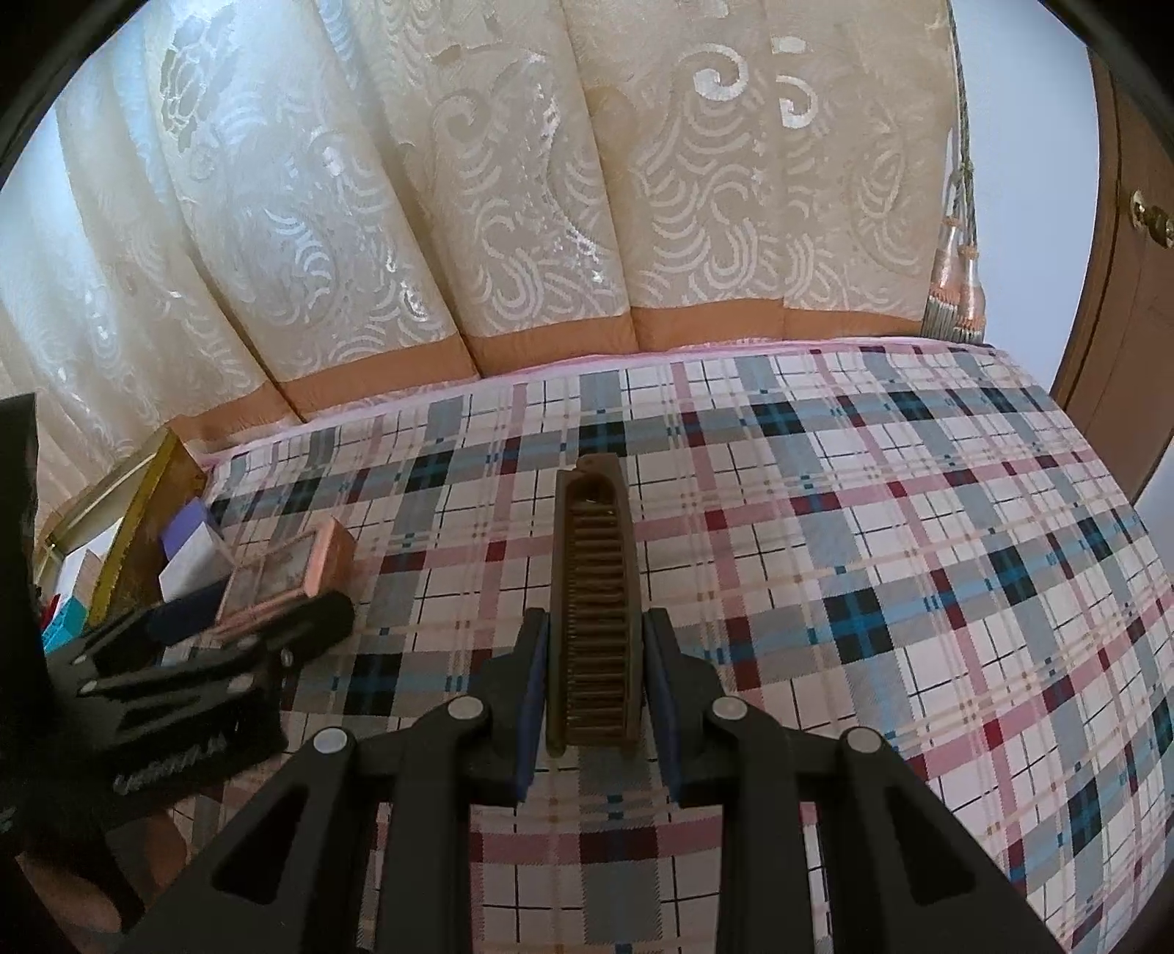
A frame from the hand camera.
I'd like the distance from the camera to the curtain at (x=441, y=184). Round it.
~17 cm.
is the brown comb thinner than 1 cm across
Nope.
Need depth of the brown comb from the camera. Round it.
~12 cm.
